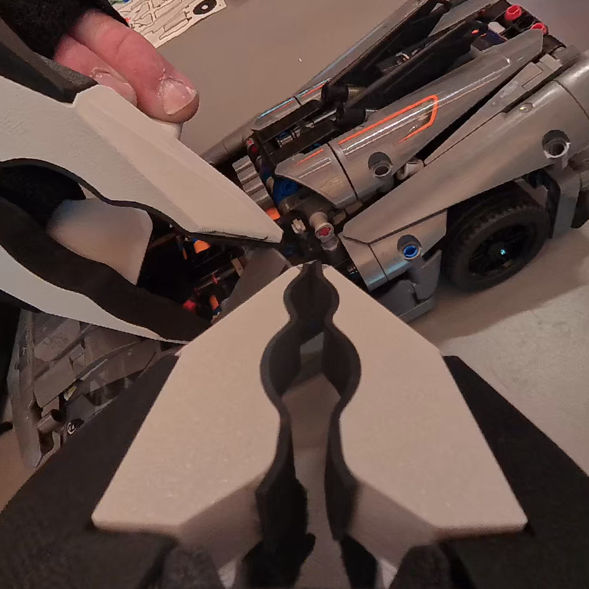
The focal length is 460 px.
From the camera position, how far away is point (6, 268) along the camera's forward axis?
0.157 meters

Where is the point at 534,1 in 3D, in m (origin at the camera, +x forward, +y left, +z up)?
(0.276, -0.145, 0.174)

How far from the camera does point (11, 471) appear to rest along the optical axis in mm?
243

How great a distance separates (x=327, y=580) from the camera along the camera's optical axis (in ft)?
0.527

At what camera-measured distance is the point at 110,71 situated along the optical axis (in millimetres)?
144

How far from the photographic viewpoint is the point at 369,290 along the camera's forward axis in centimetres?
17.3

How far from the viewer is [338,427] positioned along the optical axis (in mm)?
78

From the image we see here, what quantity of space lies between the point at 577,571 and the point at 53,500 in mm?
73

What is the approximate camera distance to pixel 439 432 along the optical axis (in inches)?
3.00

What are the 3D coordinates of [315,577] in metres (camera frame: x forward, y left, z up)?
(0.162, -0.008, -0.104)

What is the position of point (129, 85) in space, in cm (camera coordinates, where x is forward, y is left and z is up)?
(14.6, 5.0, 6.4)

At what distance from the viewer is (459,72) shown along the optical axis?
165 millimetres

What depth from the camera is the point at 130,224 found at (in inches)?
7.66
